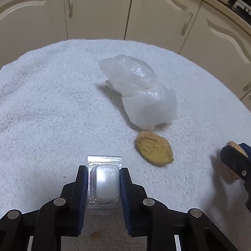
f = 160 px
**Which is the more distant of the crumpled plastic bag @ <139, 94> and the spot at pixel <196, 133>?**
The spot at pixel <196, 133>

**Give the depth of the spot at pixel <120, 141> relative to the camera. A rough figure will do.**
15 cm

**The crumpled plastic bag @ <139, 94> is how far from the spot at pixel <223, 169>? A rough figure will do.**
13 cm

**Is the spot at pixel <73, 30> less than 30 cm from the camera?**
No

